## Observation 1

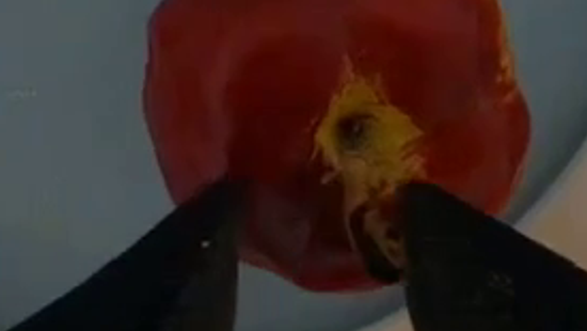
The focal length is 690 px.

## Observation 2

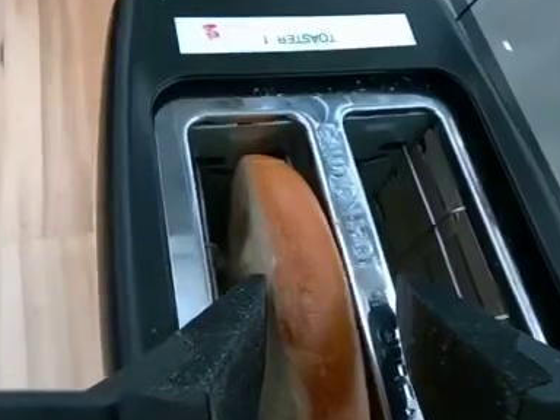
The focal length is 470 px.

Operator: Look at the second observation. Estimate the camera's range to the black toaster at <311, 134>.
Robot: 5 inches.
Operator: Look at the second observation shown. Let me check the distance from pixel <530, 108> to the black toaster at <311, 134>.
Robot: 65 inches.
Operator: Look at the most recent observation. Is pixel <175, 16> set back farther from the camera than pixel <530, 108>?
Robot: No.
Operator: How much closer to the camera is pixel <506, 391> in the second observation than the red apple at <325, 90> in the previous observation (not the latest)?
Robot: 2 inches.
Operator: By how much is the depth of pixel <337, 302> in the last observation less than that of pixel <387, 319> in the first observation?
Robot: 4 inches.
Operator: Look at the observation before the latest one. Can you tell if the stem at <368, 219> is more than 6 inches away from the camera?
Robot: No.
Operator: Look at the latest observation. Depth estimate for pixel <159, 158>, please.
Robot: 5 inches.
